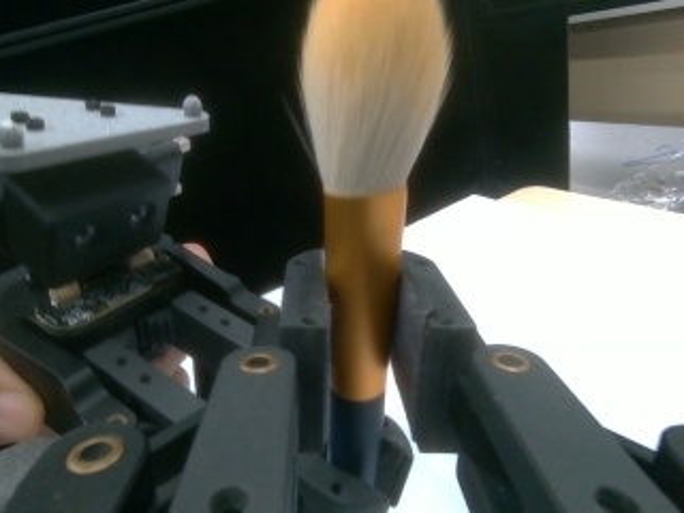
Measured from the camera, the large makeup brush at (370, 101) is 2.9 inches away.
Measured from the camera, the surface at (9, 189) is 4.6 inches away.
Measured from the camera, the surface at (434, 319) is 2.9 inches away.
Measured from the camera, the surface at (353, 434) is 3.9 inches away.
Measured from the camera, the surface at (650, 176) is 77.8 inches away.
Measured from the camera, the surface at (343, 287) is 3.4 inches away.
